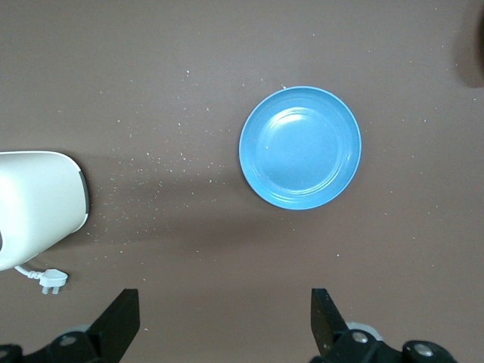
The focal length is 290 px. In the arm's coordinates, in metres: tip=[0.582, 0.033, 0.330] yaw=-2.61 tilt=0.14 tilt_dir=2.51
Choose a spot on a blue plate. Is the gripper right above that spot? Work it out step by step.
Blue plate: at (299, 147)
Where the gripper would land: (226, 177)
Offset right in the image ≈ 0.122 m
Offset up in the image ≈ 0.048 m
Image right, in the arm's axes = (cos(yaw), sin(yaw)) = (cos(-2.61), sin(-2.61)) = (-0.862, -0.507)
Image up, in the arm's axes = (-sin(yaw), cos(yaw)) = (0.507, -0.862)
Move = offset right × image right + offset up × image up = 0.122 × (-0.862, -0.507) + 0.048 × (0.507, -0.862) = (-0.081, -0.103) m
Target = tip + move = (0.582, 0.033) + (-0.081, -0.103) = (0.501, -0.070) m
Distance to move = √((-0.081)² + (-0.103)²) = 0.131 m
Lined up (within 0.02 m)? 0.131 ≥ 0.02, so no
